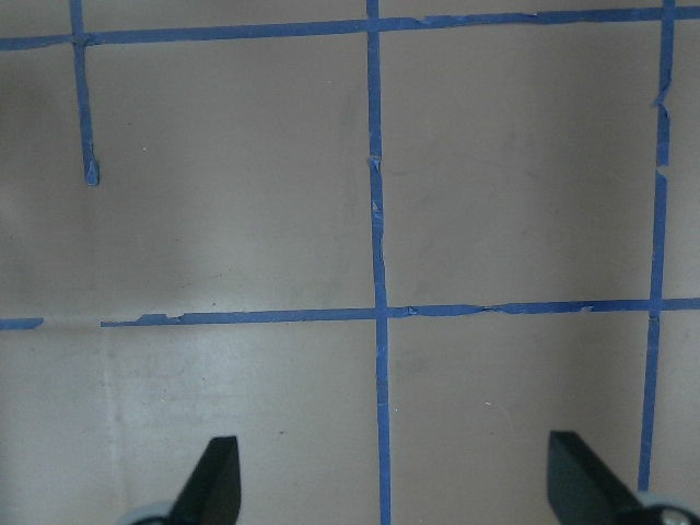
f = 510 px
Depth reading at the surface at (170, 457)?
About 46.9 cm.

I want to know how far the surface at (170, 457) is from the surface at (164, 55).
Straight line: 35.7 cm.

Not the pixel distance, the real one: how far is the surface at (582, 197) from the surface at (644, 70)?
The distance is about 11.2 cm.

What's the as-the-crow-flies distance from the surface at (583, 296) to the surface at (197, 43)?
~39.0 cm

